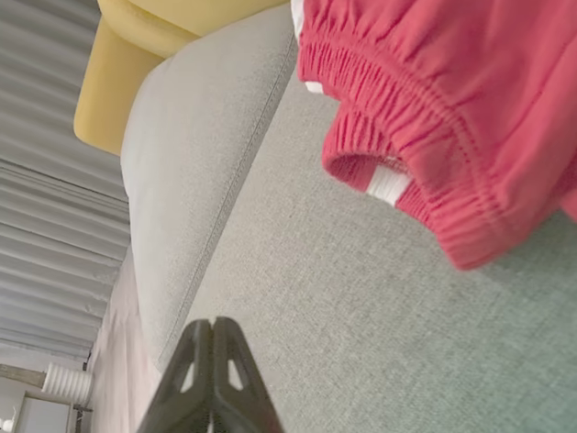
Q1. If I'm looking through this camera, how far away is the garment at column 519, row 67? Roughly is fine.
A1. 5 inches

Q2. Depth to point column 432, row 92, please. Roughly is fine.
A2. 5 inches

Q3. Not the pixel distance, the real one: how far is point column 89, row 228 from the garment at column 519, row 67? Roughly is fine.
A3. 150 inches

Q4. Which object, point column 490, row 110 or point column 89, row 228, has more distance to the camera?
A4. Point column 89, row 228

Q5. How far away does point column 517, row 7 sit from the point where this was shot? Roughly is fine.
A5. 5 inches

